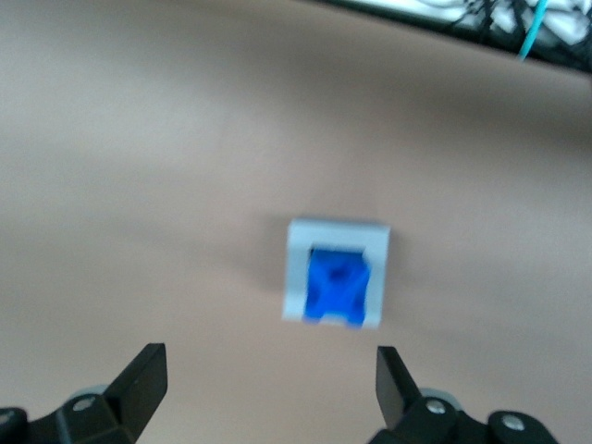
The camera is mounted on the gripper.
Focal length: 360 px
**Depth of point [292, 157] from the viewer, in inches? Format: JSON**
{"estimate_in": 15.8}

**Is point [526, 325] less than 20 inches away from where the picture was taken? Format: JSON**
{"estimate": true}

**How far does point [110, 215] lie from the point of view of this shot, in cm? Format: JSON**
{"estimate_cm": 42.8}

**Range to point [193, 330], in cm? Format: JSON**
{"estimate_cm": 43.1}

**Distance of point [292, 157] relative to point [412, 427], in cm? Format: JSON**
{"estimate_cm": 34.1}

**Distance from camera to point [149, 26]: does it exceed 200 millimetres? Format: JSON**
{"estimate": true}

